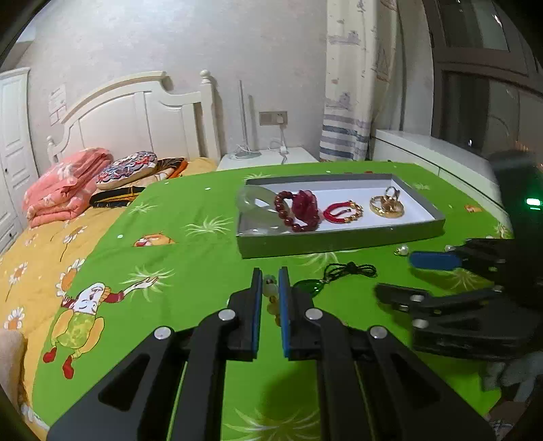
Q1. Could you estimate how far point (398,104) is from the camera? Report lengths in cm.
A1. about 70.8 centimeters

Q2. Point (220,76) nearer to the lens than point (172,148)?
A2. yes

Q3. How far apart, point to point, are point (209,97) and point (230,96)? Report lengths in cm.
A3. about 13.6 centimeters

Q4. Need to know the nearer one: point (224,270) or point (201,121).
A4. point (224,270)

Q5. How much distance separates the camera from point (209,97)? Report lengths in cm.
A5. about 101.3 centimeters

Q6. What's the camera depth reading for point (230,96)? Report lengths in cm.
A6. about 107.9 centimeters

